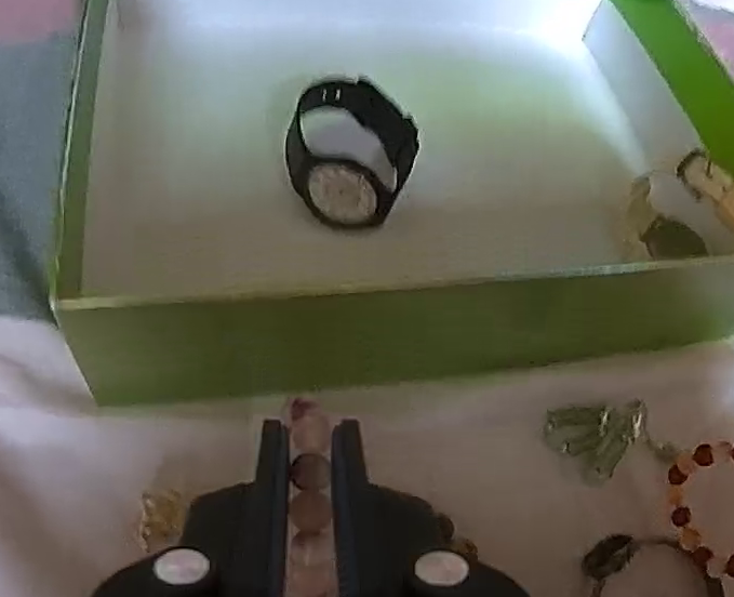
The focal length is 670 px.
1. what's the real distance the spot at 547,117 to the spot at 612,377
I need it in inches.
5.7in
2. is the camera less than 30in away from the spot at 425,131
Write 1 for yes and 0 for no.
1
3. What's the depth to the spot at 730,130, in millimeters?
268mm
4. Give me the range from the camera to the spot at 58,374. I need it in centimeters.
21.3cm
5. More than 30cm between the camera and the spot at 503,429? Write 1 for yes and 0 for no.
0
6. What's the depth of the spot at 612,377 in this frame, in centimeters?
25.6cm
